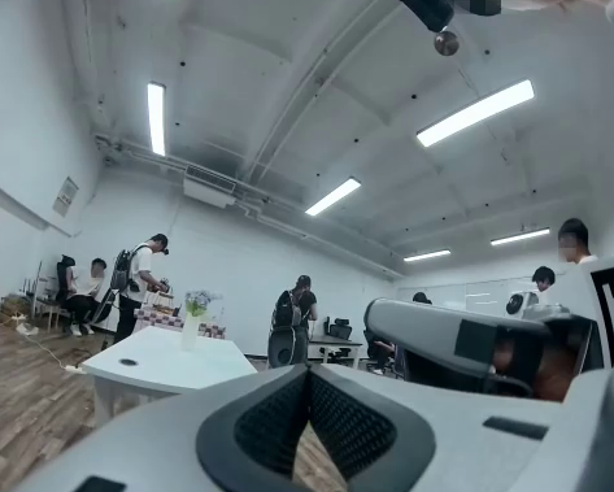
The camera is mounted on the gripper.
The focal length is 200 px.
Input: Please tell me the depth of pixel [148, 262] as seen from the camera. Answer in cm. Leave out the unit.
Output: 188
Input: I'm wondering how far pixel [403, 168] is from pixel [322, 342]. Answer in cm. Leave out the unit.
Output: 321
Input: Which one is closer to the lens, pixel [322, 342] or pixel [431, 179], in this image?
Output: pixel [322, 342]
